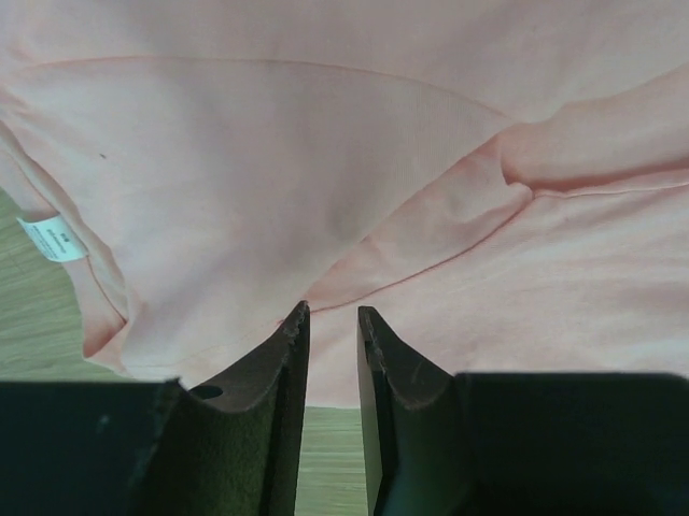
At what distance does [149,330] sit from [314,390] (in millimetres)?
100

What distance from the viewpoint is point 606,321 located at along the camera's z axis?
0.164 metres

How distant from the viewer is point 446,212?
15.8 cm

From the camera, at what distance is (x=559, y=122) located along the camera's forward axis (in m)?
0.130

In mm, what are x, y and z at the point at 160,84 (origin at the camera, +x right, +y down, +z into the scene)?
(-72, -68, 163)

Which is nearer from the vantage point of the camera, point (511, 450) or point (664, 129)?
point (511, 450)

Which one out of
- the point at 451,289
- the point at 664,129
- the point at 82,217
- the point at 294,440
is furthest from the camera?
the point at 82,217

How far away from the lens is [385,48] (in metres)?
0.133

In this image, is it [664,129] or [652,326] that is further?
[652,326]

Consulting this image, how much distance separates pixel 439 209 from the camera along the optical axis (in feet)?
0.519

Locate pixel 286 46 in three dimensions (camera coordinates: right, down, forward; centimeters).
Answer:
(-2.0, -7.2, 14.1)

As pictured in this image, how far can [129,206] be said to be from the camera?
0.203 metres

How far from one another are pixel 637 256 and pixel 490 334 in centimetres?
6.5

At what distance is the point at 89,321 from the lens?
0.264m

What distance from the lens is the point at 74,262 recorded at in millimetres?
238

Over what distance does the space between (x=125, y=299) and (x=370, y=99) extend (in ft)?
0.615

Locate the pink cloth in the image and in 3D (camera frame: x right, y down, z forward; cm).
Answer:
(268, 161), at (-3.1, -3.9, 16.8)

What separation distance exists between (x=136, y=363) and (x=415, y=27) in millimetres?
226
